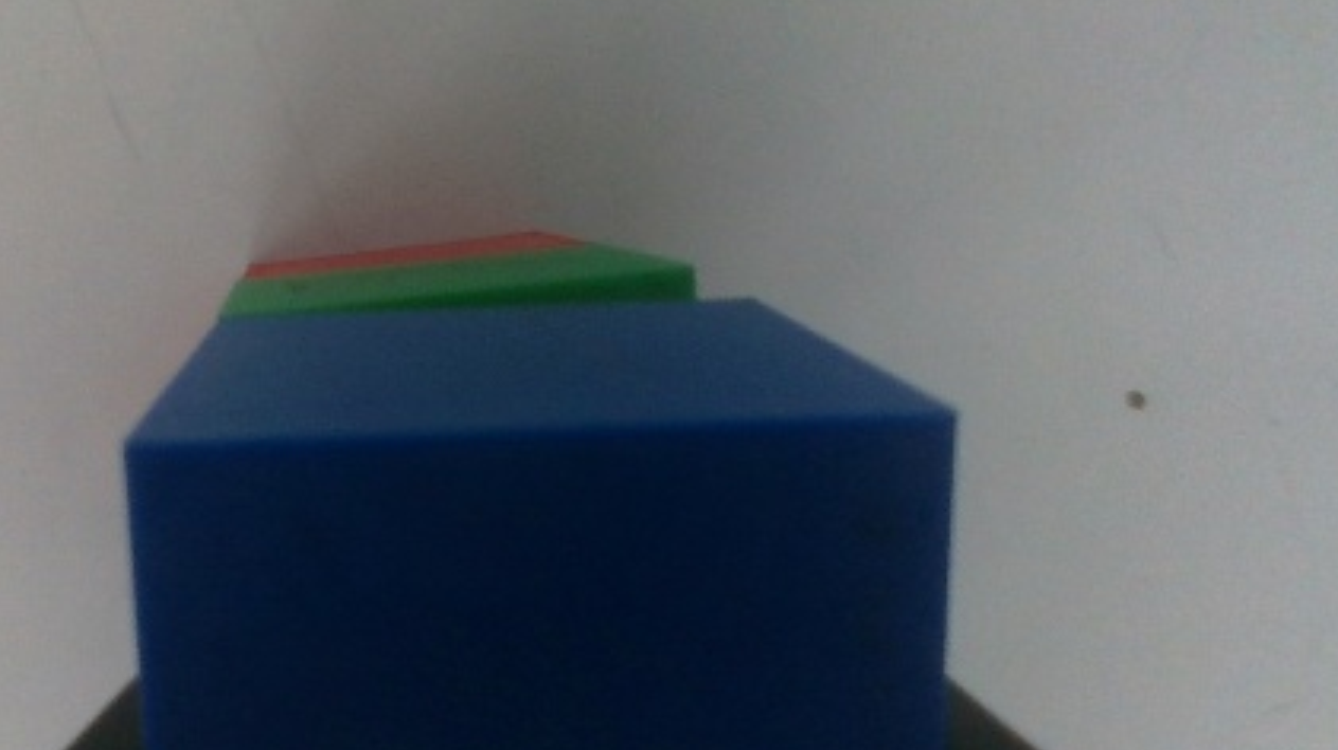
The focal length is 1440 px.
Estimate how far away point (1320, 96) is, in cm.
25.1
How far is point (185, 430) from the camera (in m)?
0.09
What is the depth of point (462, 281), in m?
0.19
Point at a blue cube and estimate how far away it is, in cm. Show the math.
Pixel: (541, 538)
Endpoints: (141, 637), (942, 637)
Size in the image = 942 - 141 = 801 px
Actual size: about 5.4 cm
Depth = focal length * actual size / size in the image = 1440 * 5.4 / 801 = 9.7 cm
